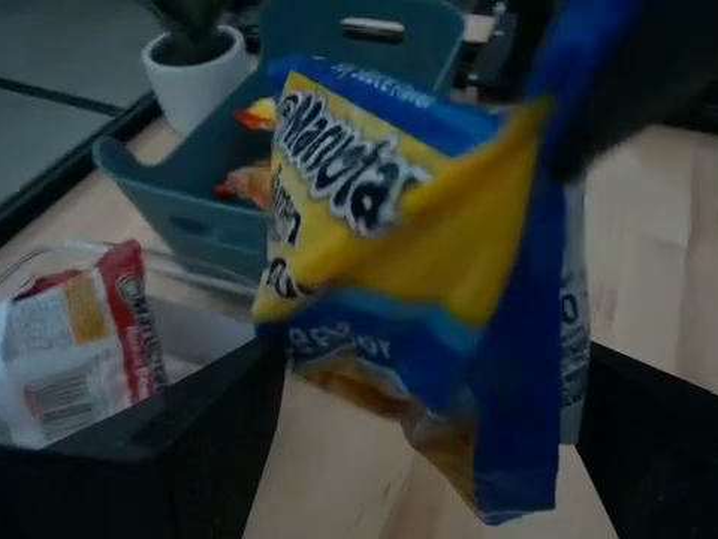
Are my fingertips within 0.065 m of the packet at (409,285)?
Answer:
Yes.
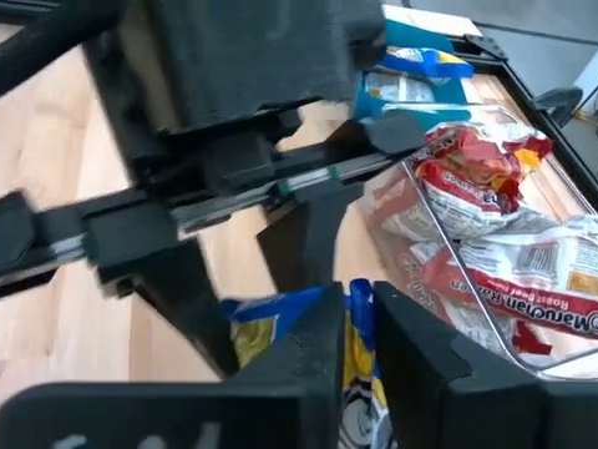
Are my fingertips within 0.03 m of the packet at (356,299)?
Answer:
Yes.
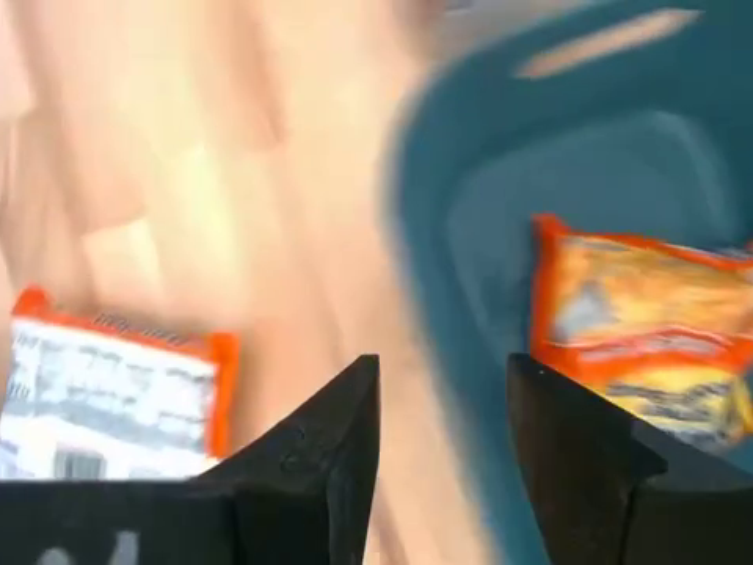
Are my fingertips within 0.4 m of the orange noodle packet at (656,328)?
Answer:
Yes.
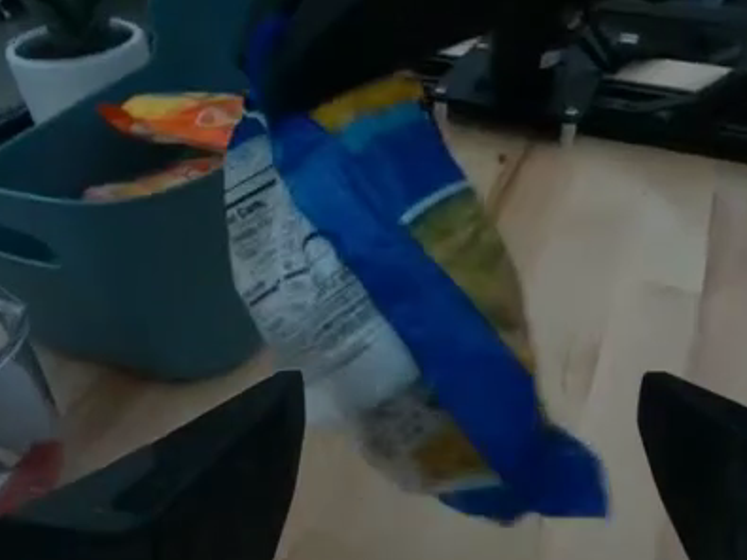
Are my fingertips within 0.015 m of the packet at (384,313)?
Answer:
No.
